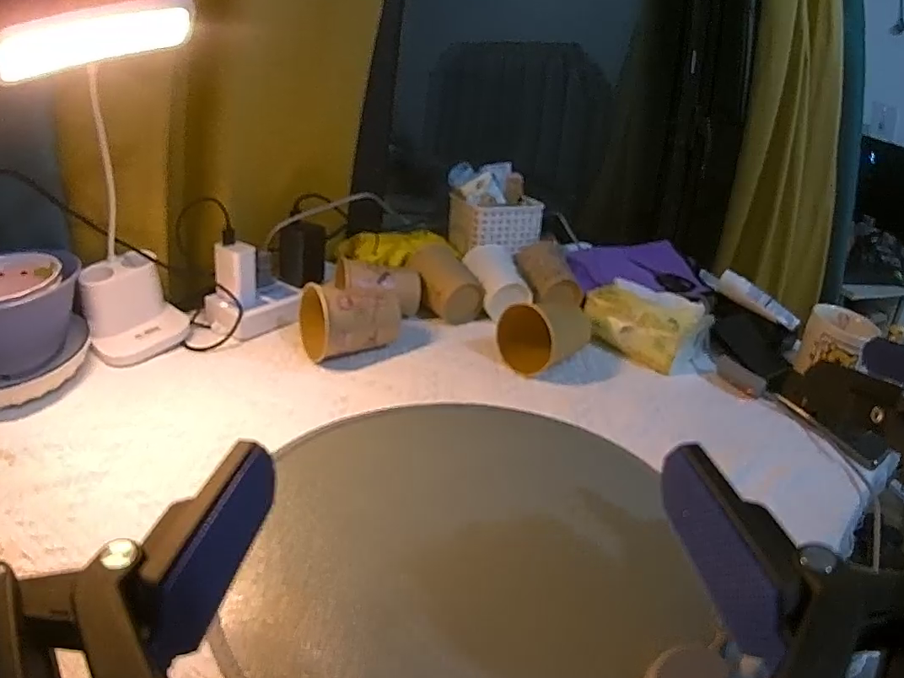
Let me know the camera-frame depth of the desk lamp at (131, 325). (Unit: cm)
43.7
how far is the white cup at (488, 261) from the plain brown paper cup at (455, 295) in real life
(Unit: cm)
7.2
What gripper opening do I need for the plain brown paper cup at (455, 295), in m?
0.058
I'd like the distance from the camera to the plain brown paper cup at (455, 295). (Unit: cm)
55.4
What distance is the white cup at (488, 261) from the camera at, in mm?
600
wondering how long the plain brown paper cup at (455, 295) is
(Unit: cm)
10.2
